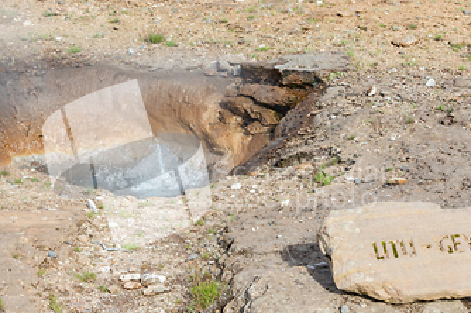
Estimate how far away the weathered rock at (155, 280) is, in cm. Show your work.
Opposite edges: (140, 279), (166, 279)
True span ≈ 22.2 cm
Span in pixels = 166 − 140 = 26 px
Focal length ≈ 430 px
Depth = focal length × true span ÷ span in pixels = 430 × 22.2 ÷ 26 = 367.2 cm
